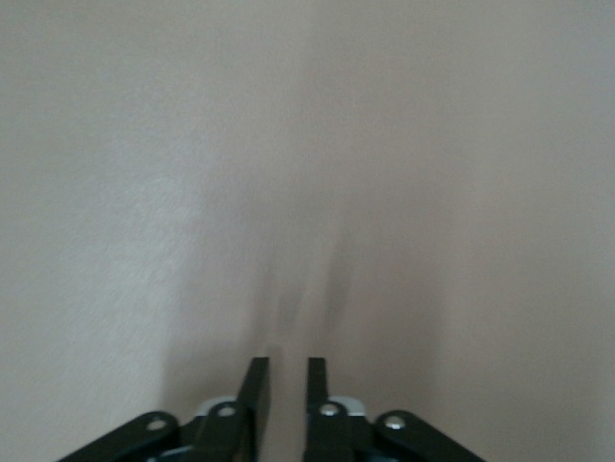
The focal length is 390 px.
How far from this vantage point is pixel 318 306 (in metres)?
0.176

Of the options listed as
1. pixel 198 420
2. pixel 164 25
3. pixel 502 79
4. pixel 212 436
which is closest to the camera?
pixel 212 436

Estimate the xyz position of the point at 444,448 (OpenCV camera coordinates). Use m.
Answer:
(0.035, 0.055, 0.098)

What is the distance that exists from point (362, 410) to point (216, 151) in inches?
4.96

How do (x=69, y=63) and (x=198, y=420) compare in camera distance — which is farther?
(x=69, y=63)

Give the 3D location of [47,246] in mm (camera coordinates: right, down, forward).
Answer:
(-109, 7, 164)

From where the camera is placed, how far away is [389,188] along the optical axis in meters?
0.192

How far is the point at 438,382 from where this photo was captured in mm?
180

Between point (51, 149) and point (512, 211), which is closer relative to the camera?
point (51, 149)

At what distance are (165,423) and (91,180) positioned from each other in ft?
0.366

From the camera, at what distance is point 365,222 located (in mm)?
187

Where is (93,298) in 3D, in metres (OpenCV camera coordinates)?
(-0.090, 0.028, 0.163)

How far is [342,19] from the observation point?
20.2cm

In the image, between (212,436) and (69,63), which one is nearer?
(212,436)

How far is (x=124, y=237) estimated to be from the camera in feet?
0.555

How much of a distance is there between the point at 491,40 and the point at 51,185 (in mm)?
234

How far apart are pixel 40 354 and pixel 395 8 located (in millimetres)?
236

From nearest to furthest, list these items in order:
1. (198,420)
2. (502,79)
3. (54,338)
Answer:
(198,420)
(54,338)
(502,79)

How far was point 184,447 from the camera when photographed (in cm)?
10.8

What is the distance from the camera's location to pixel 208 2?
19.2 centimetres

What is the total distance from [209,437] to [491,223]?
0.537 ft

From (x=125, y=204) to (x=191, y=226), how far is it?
30 millimetres

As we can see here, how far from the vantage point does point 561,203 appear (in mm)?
205
